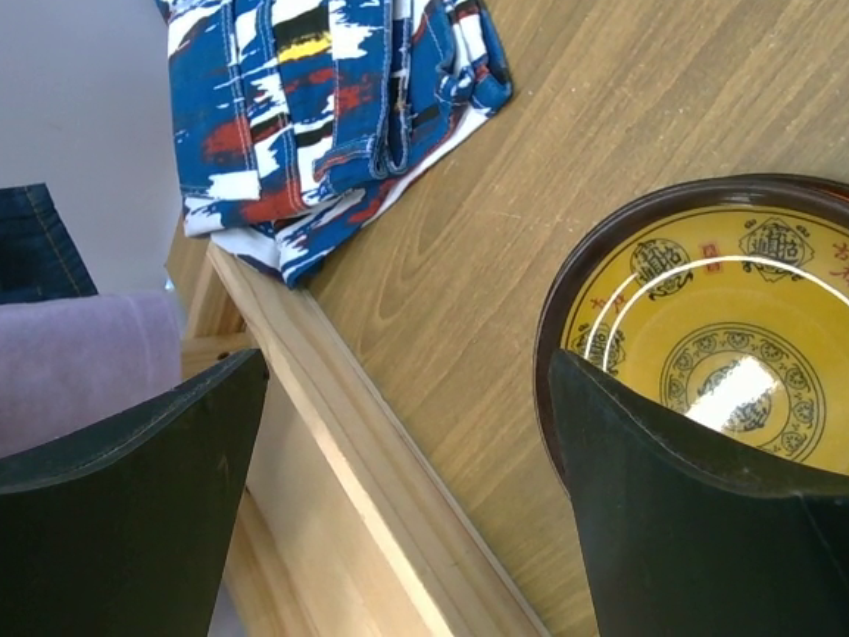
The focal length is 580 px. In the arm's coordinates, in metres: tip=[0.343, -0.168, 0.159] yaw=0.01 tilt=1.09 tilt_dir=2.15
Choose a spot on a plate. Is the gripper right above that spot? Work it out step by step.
Plate: pixel (736, 297)
Where the gripper would land: (629, 330)
Gap right in the picture ≈ 0.040 m
Gap up in the picture ≈ 0.014 m
Picture right, in the arm's axes = (cos(yaw), sin(yaw)) = (cos(0.01), sin(0.01)) = (1.000, 0.010)
Picture up, in the arm's axes = (-sin(yaw), cos(yaw)) = (-0.010, 1.000)
Move = gap right * picture right + gap up * picture up = 0.040 * (1.000, 0.010) + 0.014 * (-0.010, 1.000) = (0.040, 0.014) m
New position = tip + move = (0.343, -0.168) + (0.040, 0.014) = (0.383, -0.154) m
Length of the move = sqrt(0.040^2 + 0.014^2) = 0.042 m
Lined up (within 0.02 m)? 0.042 >= 0.02, so no
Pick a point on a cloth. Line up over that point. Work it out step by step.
Cloth: pixel (336, 59)
Where the gripper would land: (629, 330)
Gap right in the picture ≈ -0.178 m
Gap up in the picture ≈ 0.151 m
Picture right, in the arm's axes = (cos(yaw), sin(yaw)) = (cos(0.01), sin(0.01)) = (1.000, 0.010)
Picture up, in the arm's axes = (-sin(yaw), cos(yaw)) = (-0.010, 1.000)
Move = gap right * picture right + gap up * picture up = -0.178 * (1.000, 0.010) + 0.151 * (-0.010, 1.000) = (-0.180, 0.149) m
New position = tip + move = (0.343, -0.168) + (-0.180, 0.149) = (0.163, -0.019) m
Length of the move = sqrt((-0.180)^2 + 0.149^2) = 0.234 m
Lined up before the move (within 0.02 m)? 0.234 >= 0.02, so no
